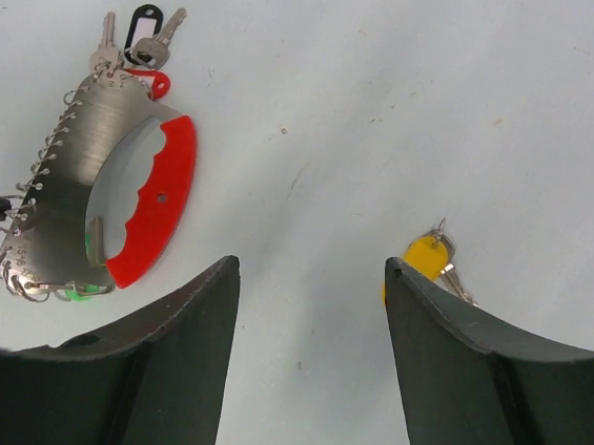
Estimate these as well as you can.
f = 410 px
Quick one: depth of the yellow key @ (425,256)? -> 9.0in
Give me the range from the camera to the spot at pixel (449,391). -> 3.0in
how far is it the spot at pixel (505,429) to the yellow key @ (425,256) -> 6.8in
depth from camera for the spot at pixel (59,336) -> 10.4in
Now find how far the spot at pixel (184,261) is from the spot at pixel (273,49). -> 6.1in
What's the range from the camera to the spot at pixel (505,429)? -> 2.3in
Distance of the spot at pixel (59,336) relative to the spot at pixel (449,391)? -> 10.3in
How far does the spot at pixel (280,355) lie from the point of view of this shot? -> 9.3in
